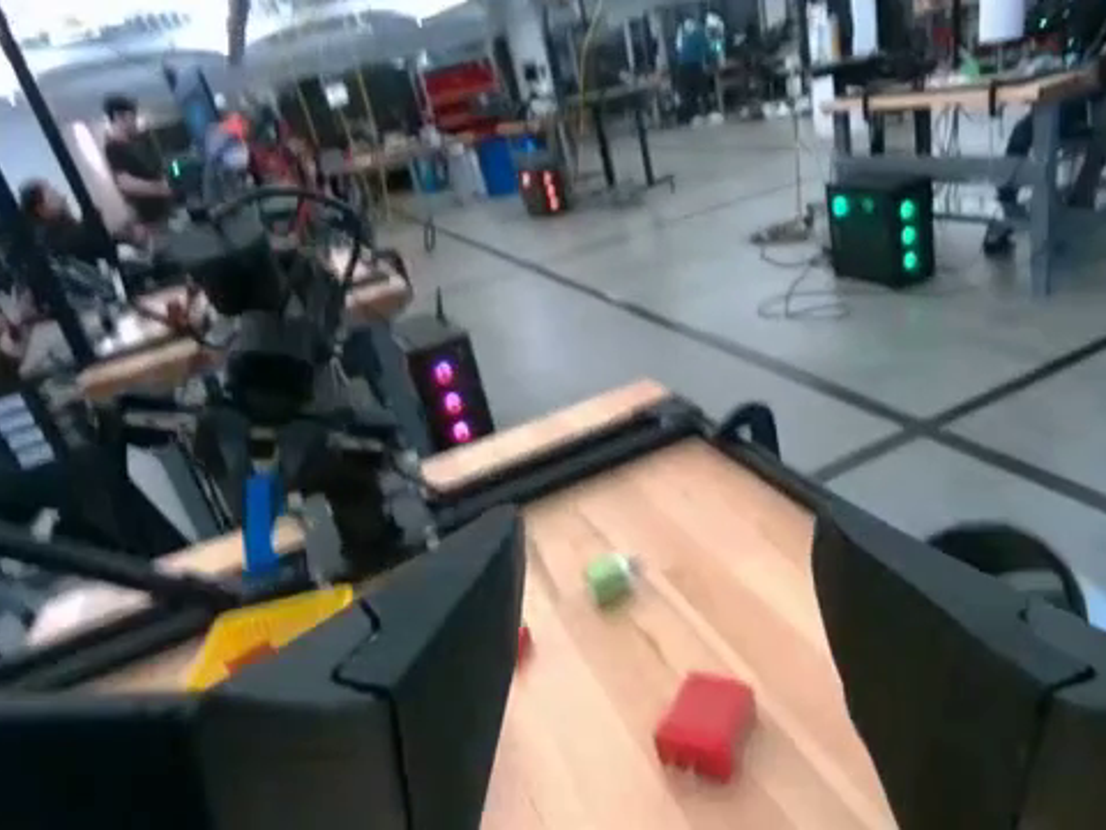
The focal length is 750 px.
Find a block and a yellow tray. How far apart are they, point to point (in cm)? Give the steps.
Block: pixel (706, 725), depth: about 45.2 cm
Yellow tray: pixel (259, 625), depth: about 60.4 cm
Offset across the image: about 34.3 cm
Depth offset = 60.4 - 45.2 = 15.2 cm
Straight-line distance = sqrt(offset across the image^2 + depth offset^2) = sqrt(34.3^2 + 15.2^2) = 37.5 cm
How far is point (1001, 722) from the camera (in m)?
0.064
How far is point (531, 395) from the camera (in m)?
3.297
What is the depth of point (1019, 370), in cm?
259.0
